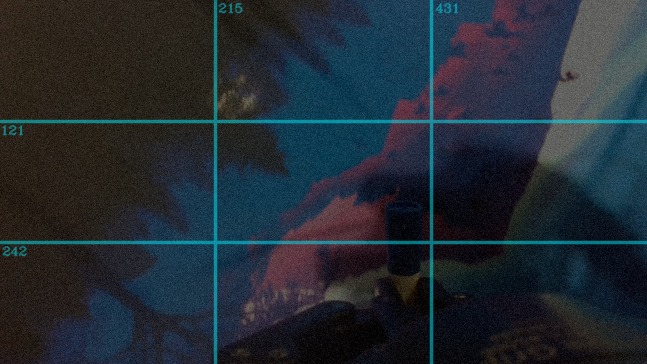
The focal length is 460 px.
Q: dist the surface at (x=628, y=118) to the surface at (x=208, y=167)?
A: The vector from the surface at (x=628, y=118) to the surface at (x=208, y=167) has a length of 13.5 inches.
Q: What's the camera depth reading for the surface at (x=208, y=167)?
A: The surface at (x=208, y=167) appears at a camera distance of 14.1 inches.
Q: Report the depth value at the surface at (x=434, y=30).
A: The surface at (x=434, y=30) sits 14.1 inches from the camera.
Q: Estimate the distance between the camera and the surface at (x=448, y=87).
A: The camera sees the surface at (x=448, y=87) at a depth of 14.4 inches.
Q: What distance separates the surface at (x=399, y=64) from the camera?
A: From the lens, the surface at (x=399, y=64) is about 14.2 inches away.
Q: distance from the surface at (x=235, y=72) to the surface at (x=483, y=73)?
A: A straight line from the surface at (x=235, y=72) to the surface at (x=483, y=73) would be 7.7 inches long.
